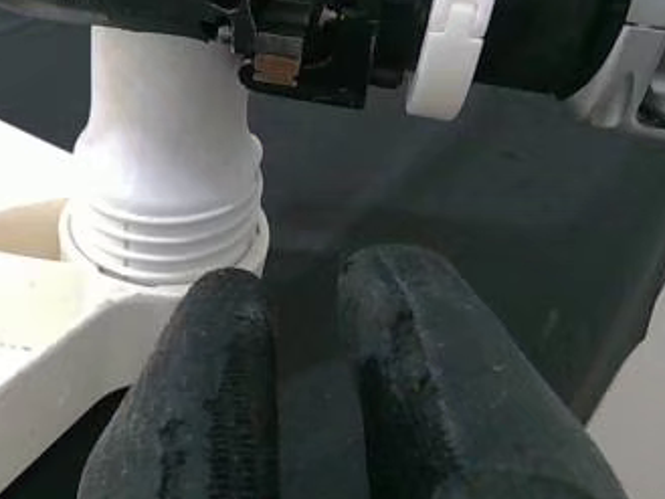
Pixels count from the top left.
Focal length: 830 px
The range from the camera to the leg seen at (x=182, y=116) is 7 inches.
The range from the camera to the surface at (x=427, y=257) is 4 inches.
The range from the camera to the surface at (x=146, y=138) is 7 inches.
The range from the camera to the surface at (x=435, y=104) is 6 inches.
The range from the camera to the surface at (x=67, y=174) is 9 inches.
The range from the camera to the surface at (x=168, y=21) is 6 inches.
